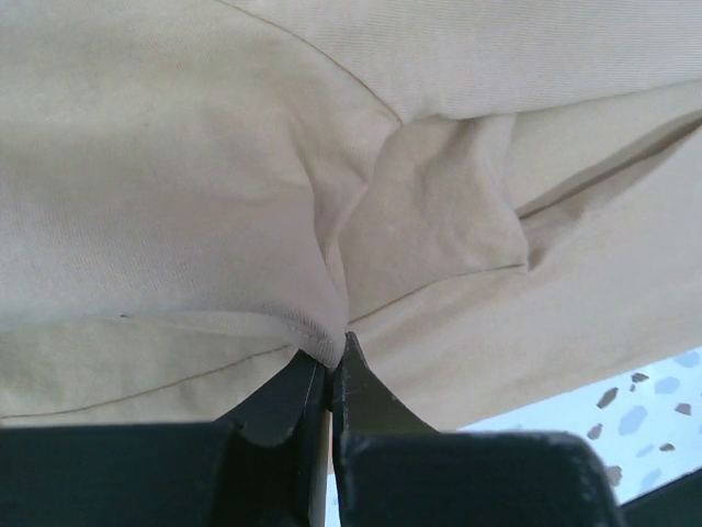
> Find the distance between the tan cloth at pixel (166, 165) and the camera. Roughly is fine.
Around 5 inches
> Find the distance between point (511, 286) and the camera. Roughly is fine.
Around 7 inches
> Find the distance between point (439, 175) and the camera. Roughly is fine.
Around 6 inches
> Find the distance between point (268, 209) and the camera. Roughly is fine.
Around 6 inches
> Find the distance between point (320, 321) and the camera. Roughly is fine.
Around 6 inches
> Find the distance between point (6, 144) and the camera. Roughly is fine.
Around 5 inches
